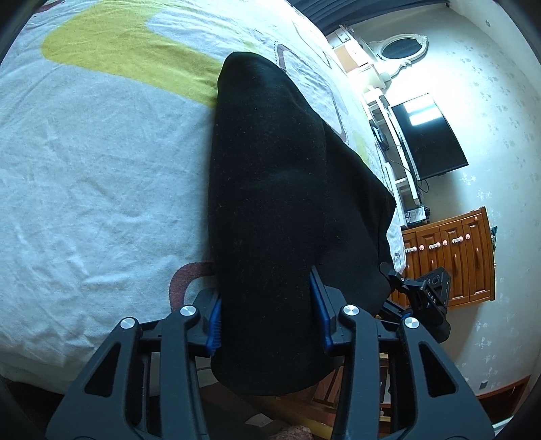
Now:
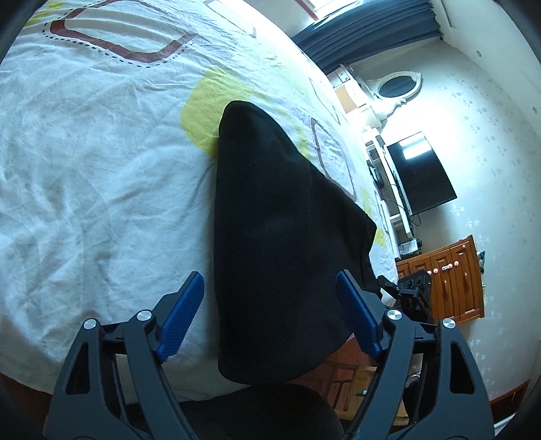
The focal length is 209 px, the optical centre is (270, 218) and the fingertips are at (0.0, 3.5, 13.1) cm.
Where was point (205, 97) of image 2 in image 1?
[111, 24]
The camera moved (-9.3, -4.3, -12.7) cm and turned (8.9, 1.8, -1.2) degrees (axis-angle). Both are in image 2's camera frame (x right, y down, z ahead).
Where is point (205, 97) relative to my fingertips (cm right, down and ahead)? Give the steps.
Same point in image 1: (111, 24)
Lens distortion: too large to triangulate
Depth by eye ≈ 21.6 cm
Right of the camera ≈ -7.9 cm
Down from the camera ≈ -14.8 cm
From the fingertips = (right, down, depth) - fingertips = (-7.9, -14.8, 21.6) - (0.0, 3.5, 13.1) = (-7.9, -18.3, 8.5) cm
Is that point where the fingertips would close? no
